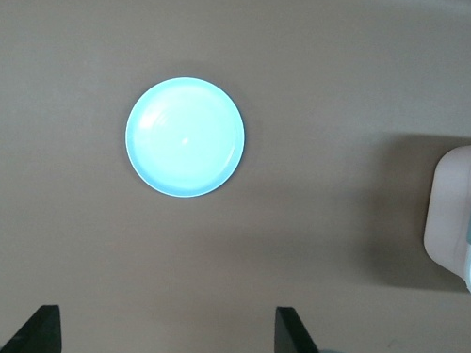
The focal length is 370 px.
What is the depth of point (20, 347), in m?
0.12
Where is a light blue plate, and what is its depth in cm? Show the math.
Position in the image: (185, 136)
Endpoints: (125, 137), (245, 137)
Size in the image = 245 - 125 = 120 px
True size ~ 18.8 cm
Distance = focal length * true size / size in the image = 370 * 18.8 / 120 = 58.0 cm
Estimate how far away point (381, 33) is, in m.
0.57
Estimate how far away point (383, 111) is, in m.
0.58
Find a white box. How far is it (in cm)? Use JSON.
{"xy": [454, 207], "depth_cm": 51.5}
